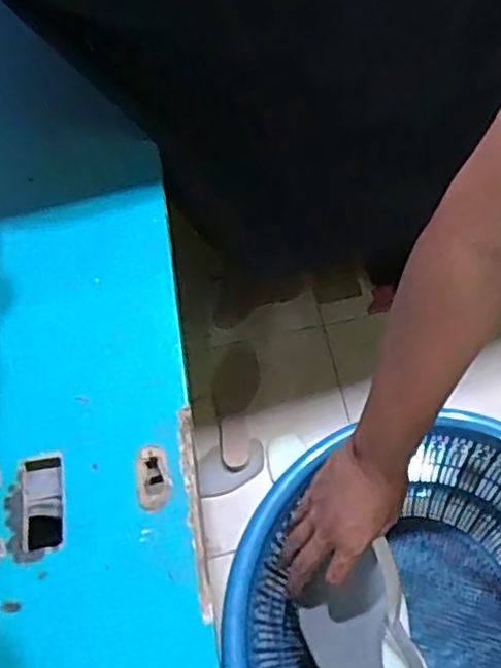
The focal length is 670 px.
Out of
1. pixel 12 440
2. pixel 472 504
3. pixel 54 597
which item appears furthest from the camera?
pixel 472 504

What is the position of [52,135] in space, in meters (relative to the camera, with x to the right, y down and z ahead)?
(-0.210, -0.220, 0.776)

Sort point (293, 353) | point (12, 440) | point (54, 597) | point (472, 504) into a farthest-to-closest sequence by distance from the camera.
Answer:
point (293, 353) > point (472, 504) > point (12, 440) > point (54, 597)

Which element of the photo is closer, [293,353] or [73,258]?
[73,258]

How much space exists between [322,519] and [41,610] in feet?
0.814

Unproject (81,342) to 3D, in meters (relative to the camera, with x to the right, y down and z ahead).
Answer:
(-0.166, 0.008, 0.730)

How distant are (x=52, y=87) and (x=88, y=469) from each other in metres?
0.395

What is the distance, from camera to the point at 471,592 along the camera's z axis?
2.489 ft

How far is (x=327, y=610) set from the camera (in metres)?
0.665

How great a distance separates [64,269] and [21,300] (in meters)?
0.054

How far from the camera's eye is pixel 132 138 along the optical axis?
0.826 meters

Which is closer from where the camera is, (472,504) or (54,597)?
(54,597)

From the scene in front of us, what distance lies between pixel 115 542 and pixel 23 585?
0.081m

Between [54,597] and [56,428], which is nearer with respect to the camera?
[54,597]

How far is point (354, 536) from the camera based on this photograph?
0.597 meters

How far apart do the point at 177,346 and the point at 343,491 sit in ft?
0.749

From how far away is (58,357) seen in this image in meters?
0.726

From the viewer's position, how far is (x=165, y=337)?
0.721 meters

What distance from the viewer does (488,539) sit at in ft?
2.508

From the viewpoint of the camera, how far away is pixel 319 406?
1265 millimetres

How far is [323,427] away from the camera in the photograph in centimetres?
124.9

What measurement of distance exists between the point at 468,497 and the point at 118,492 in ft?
1.266

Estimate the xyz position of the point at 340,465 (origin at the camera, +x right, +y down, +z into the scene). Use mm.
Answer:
(88, 122, 620)
